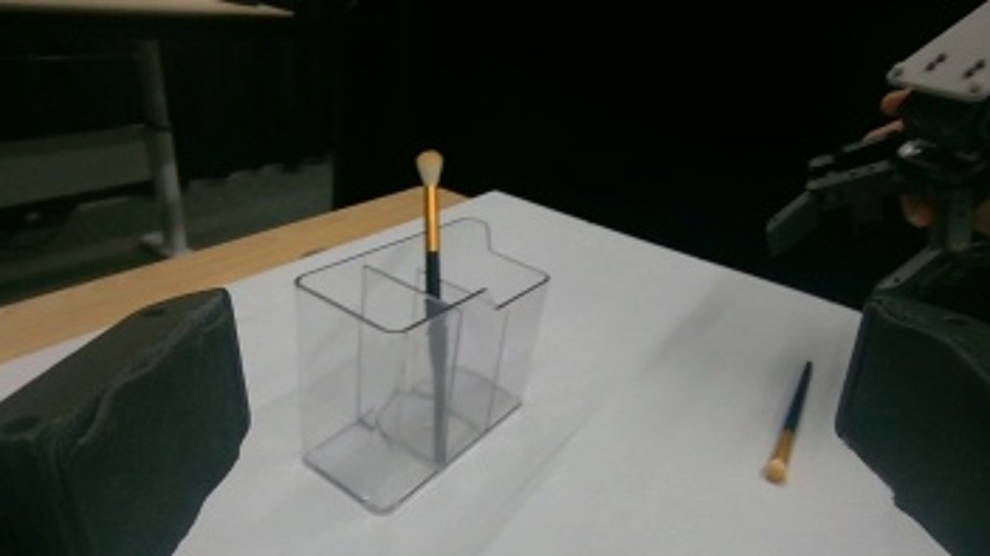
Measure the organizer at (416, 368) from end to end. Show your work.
Actual size ≈ 12.3 cm
Edges: (421, 248), (428, 482)
Size in pixels = √((428 - 421)² + (482 - 248)²) = 234 px
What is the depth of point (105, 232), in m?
1.947
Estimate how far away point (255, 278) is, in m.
0.473
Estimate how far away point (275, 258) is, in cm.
53.9
